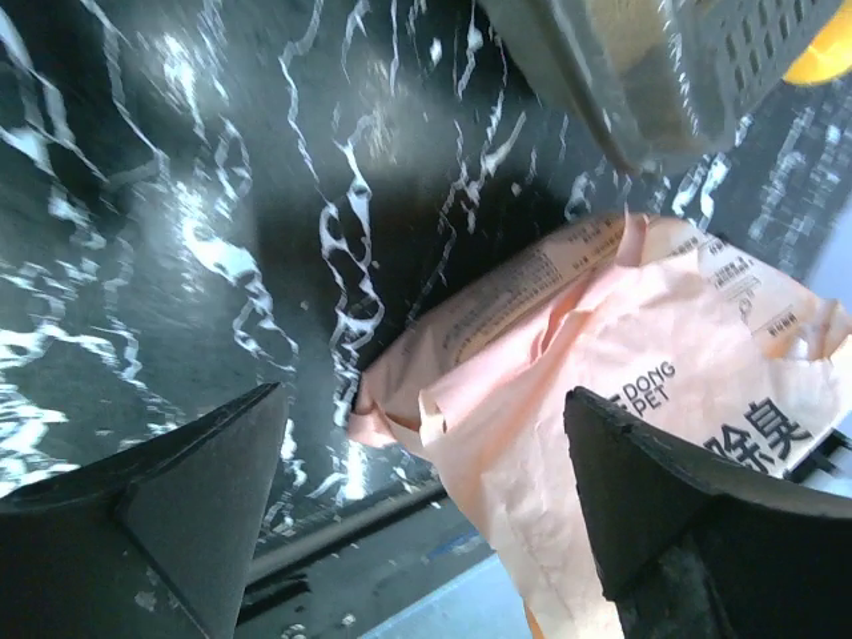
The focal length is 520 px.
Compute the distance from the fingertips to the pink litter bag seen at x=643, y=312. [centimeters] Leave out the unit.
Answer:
13.8
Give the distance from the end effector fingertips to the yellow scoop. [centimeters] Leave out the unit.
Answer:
40.9
